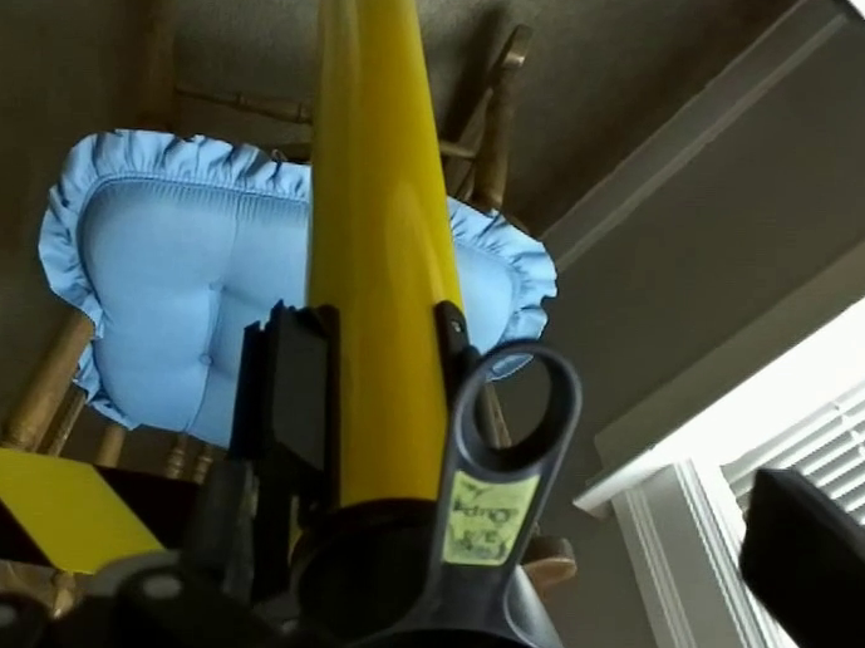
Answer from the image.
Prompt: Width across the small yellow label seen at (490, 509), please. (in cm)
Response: Just about 1.5 centimeters.

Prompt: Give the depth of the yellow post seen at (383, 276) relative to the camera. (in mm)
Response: Close to 332 millimeters.

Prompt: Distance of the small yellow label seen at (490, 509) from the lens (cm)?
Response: Estimated at 19.2 centimeters.

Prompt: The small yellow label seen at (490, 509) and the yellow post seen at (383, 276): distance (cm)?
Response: Close to 15.6 centimeters.

